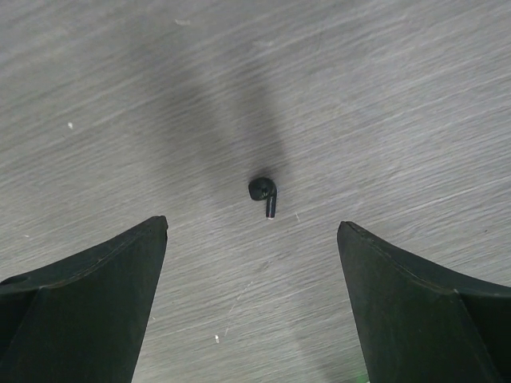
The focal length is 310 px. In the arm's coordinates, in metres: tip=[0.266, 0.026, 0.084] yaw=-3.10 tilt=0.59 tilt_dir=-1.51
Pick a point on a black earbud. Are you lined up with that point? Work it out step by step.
Black earbud: pixel (261, 187)
Where the gripper would land: (253, 194)
Offset right in the picture ≈ 0.005 m
Offset up in the picture ≈ 0.005 m
Picture right, in the arm's axes = (cos(yaw), sin(yaw)) = (cos(-3.10), sin(-3.10)) = (-0.999, -0.042)
Picture up, in the arm's axes = (-sin(yaw), cos(yaw)) = (0.042, -0.999)
Move = offset right * picture right + offset up * picture up = 0.005 * (-0.999, -0.042) + 0.005 * (0.042, -0.999) = (-0.005, -0.005) m
New position = tip + move = (0.266, 0.026) + (-0.005, -0.005) = (0.261, 0.021) m
Distance to move = sqrt((-0.005)^2 + (-0.005)^2) = 0.007 m
Lined up (within 0.02 m)? 0.007 < 0.02, so yes
